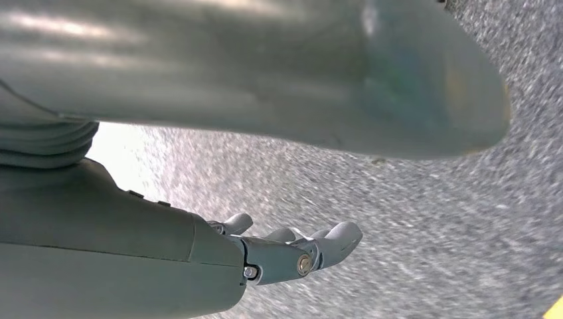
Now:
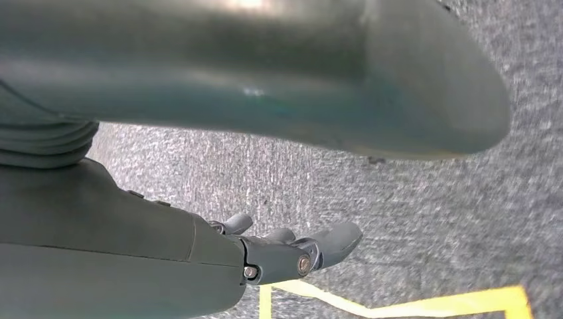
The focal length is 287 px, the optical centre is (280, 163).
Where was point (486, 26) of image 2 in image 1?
out of view
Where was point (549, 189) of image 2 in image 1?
out of view
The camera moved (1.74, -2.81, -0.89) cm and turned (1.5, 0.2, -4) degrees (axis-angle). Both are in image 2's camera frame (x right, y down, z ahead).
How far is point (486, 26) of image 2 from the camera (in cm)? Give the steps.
In image 1: out of view, so can't triangulate
Estimated depth: about 50.6 cm
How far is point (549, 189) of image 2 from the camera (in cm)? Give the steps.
In image 1: out of view, so can't triangulate
Estimated depth: about 42.5 cm
